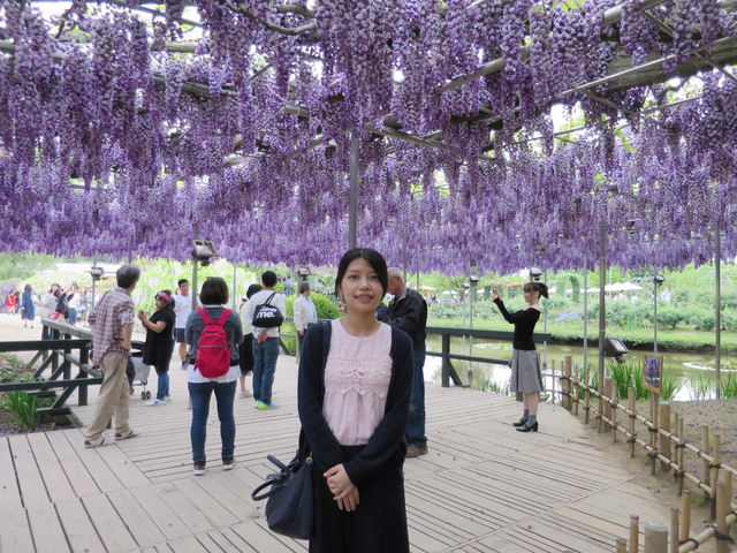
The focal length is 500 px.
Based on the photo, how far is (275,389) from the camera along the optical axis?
5816mm

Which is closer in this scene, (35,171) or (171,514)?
(171,514)

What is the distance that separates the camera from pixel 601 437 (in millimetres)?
4035

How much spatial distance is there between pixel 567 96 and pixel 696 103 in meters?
1.67

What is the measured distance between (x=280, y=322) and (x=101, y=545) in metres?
2.66

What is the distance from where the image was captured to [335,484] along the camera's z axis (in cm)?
129

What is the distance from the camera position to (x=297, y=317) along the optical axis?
566cm

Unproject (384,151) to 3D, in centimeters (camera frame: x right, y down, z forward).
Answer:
(16, -126, 500)

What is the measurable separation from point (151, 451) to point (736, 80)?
482 cm

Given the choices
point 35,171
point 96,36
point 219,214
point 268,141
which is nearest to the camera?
point 96,36

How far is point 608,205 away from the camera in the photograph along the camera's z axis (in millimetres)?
7734

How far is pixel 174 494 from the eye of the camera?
272 centimetres

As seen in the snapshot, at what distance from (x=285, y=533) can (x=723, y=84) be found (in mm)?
4856

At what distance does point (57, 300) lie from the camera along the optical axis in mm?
12484

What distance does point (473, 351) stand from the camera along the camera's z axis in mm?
14992

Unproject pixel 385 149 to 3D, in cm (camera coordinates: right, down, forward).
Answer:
(18, -138, 536)

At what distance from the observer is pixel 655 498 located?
2789 millimetres

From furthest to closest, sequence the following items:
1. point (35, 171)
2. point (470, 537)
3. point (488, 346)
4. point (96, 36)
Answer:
point (488, 346) → point (35, 171) → point (96, 36) → point (470, 537)

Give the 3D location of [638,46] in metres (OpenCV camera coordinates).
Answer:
(1.49, -1.27, 2.74)

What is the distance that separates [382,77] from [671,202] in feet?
19.3

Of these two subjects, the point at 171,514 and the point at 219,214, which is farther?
the point at 219,214

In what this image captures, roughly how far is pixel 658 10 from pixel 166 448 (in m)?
4.09

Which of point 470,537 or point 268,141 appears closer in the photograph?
point 470,537
